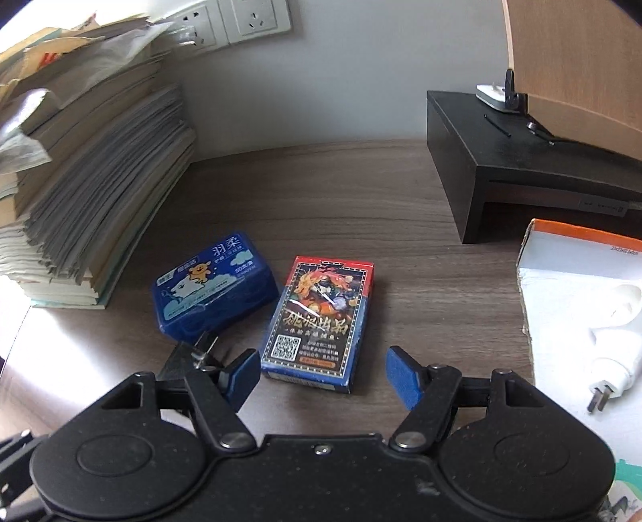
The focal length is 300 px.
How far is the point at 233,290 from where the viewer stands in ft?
0.651

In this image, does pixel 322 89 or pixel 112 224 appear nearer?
pixel 112 224

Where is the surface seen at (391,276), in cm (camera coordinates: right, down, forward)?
(5.2, -0.4, 22.6)

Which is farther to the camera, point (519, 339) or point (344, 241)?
point (344, 241)

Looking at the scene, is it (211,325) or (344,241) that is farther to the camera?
(344,241)

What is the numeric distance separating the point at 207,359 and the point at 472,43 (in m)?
0.438

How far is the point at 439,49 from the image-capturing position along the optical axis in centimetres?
26.7

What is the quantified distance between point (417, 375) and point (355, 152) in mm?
329

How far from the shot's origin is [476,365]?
17.0 centimetres

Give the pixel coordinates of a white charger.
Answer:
(614, 369)

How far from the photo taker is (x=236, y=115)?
14.80 inches

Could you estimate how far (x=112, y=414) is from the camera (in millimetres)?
55

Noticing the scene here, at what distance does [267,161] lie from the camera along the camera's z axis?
1.229 ft

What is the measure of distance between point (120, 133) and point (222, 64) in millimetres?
171

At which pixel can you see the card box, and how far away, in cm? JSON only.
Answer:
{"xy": [318, 321], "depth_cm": 18.7}

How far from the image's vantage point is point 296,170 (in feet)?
1.139

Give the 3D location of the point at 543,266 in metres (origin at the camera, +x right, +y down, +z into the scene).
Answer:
(0.178, -0.013, 0.195)

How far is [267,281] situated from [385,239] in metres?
0.107

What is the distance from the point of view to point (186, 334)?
0.196m

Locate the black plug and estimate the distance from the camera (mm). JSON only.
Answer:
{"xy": [188, 359], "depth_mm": 179}
